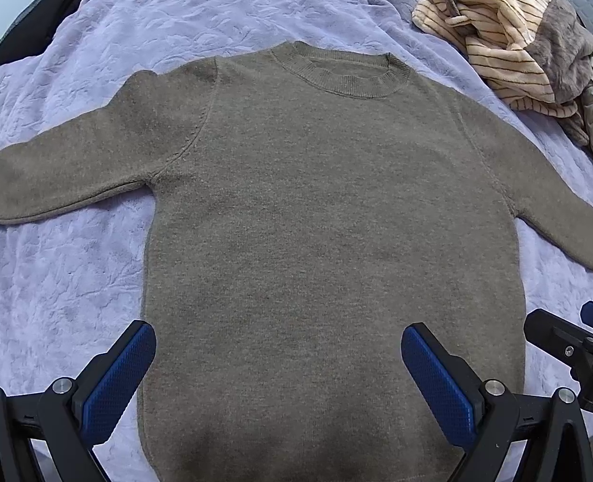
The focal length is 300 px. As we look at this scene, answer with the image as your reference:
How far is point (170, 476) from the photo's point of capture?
190 millimetres

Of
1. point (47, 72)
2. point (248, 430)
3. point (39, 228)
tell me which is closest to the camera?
point (248, 430)

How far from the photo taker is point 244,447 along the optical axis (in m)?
0.207

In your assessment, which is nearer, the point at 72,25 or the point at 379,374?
the point at 379,374

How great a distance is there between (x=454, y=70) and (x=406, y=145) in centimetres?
20.7

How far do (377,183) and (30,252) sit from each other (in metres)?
0.410

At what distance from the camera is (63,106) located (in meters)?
0.299

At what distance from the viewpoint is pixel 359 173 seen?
300 mm

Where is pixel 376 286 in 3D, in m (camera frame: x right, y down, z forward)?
(0.075, 0.042, 0.264)

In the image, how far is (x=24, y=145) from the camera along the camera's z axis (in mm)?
276

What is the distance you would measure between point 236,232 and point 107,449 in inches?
10.25

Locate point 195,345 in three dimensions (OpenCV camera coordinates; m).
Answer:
(-0.086, 0.092, 0.236)

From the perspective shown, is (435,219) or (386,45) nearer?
(435,219)

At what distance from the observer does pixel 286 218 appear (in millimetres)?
277

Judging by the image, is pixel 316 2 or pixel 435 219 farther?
pixel 316 2

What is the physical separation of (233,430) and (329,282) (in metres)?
0.158

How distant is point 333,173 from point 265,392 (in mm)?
220

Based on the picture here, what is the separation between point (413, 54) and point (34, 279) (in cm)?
61.8

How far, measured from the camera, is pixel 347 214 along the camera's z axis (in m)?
0.284

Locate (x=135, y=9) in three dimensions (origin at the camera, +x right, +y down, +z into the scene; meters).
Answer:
(-0.293, -0.439, 0.365)

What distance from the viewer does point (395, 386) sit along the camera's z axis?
0.232 meters

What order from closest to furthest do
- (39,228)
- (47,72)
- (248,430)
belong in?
1. (248,430)
2. (39,228)
3. (47,72)

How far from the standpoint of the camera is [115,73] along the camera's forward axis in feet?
1.036
